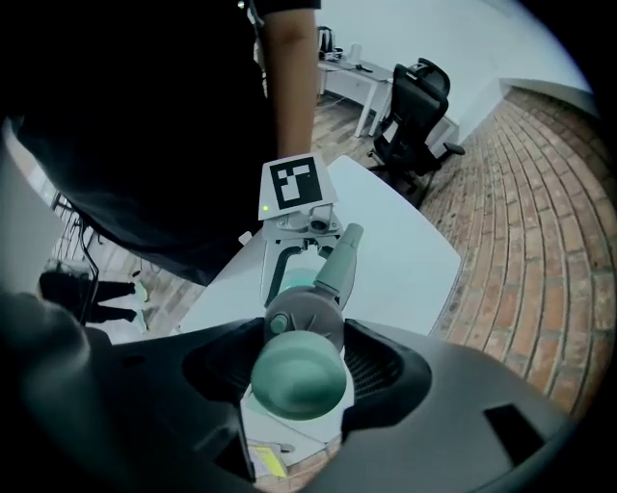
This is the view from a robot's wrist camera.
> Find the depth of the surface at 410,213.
42.2 cm
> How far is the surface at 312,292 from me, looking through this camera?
10.0 cm
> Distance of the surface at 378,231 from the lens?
40.5 cm
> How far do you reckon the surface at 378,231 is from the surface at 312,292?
38.3 cm
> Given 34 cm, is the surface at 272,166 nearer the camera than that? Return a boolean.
True
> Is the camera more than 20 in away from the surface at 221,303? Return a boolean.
False
